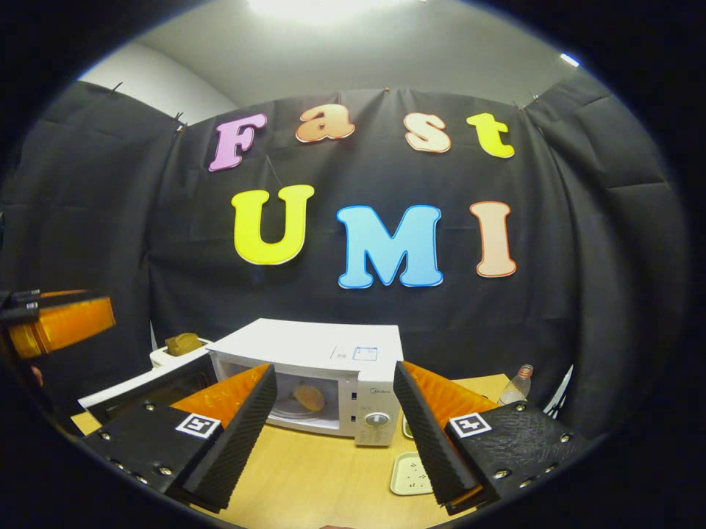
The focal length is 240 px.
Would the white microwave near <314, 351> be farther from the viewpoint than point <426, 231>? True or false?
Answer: False.
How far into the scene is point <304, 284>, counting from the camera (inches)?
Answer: 30.9 inches.
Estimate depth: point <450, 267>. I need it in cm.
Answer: 75.3 centimeters.
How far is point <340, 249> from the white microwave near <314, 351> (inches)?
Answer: 16.7 inches.
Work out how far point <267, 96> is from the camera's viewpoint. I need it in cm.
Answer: 150.4 centimeters.
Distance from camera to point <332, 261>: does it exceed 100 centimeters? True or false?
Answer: False.
